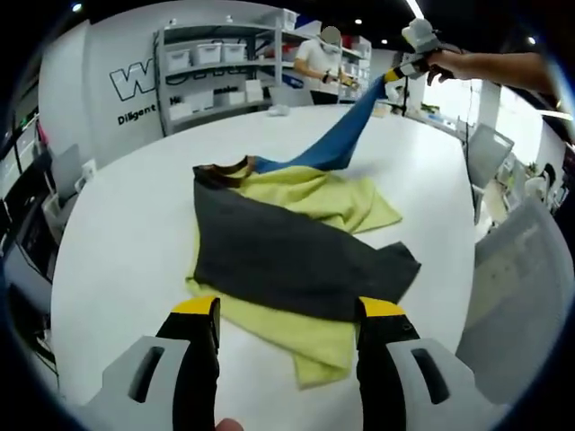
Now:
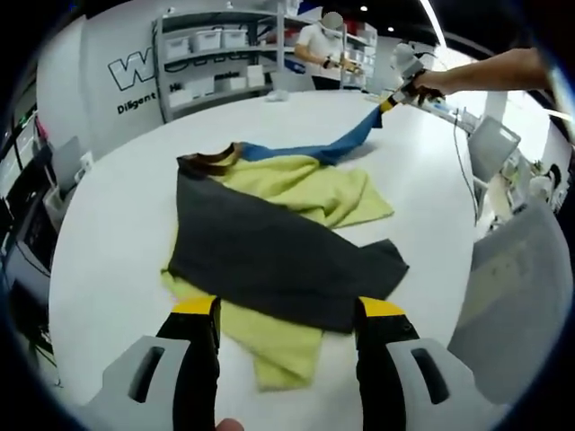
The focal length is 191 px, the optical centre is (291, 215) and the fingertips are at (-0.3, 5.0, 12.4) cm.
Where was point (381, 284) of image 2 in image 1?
[397, 281]
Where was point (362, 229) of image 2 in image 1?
[377, 234]
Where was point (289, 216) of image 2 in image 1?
[311, 224]
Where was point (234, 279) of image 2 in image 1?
[261, 284]
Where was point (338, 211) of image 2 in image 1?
[353, 218]
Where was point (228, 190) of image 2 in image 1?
[247, 200]
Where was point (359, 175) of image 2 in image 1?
[367, 185]
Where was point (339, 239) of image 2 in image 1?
[357, 242]
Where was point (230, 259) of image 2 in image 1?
[257, 264]
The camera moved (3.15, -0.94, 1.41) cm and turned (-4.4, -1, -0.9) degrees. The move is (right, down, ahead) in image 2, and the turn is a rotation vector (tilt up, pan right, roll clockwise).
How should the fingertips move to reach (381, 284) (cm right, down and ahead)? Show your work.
Same point in image 1: (397, 281)
Lens distortion: too large to triangulate
Depth by eye ≈ 17.9 cm
Right of the camera ≈ 9.7 cm
Down from the camera ≈ 7.4 cm
From the fingertips = (right, down, depth) - fingertips = (9.7, 7.4, 17.9) - (-0.3, 5.0, 12.4) = (10.0, 2.4, 5.5) cm
Between the fingers? no
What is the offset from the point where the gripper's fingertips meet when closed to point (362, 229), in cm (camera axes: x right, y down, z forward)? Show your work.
Same point in image 1: (377, 234)
Lens distortion: too large to triangulate
Depth by eye ≈ 24.2 cm
Right of the camera ≈ 9.5 cm
Down from the camera ≈ 1.9 cm
From the fingertips = (right, down, depth) - fingertips = (9.5, 1.9, 24.2) - (-0.3, 5.0, 12.4) = (9.8, -3.1, 11.8) cm
Between the fingers? no
